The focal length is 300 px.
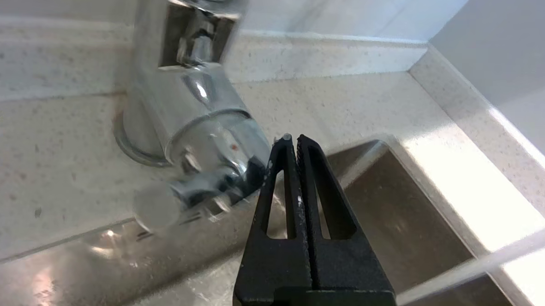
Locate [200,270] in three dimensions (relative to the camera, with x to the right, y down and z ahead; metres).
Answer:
(-0.090, 0.145, 0.368)

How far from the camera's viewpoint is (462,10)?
0.417 m

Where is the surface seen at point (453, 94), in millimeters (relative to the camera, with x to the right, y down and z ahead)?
(262, -85, 439)

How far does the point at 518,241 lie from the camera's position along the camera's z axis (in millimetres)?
325

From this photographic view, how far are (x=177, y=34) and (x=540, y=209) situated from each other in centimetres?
46.8

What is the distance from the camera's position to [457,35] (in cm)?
42.5

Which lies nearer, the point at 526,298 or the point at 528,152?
the point at 526,298

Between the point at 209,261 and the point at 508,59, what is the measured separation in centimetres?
45.9

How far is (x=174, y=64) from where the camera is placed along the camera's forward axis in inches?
5.84

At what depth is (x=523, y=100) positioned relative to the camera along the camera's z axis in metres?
0.386

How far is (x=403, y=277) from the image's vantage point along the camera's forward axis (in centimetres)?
35.7

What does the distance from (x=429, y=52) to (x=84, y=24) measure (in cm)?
44.9

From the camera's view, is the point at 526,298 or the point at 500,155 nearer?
the point at 526,298

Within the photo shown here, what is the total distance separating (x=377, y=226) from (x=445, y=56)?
27.0 cm

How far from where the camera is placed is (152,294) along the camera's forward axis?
334 mm

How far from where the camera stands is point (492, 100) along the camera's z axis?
0.409m

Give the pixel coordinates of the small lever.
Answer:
[190, 197]
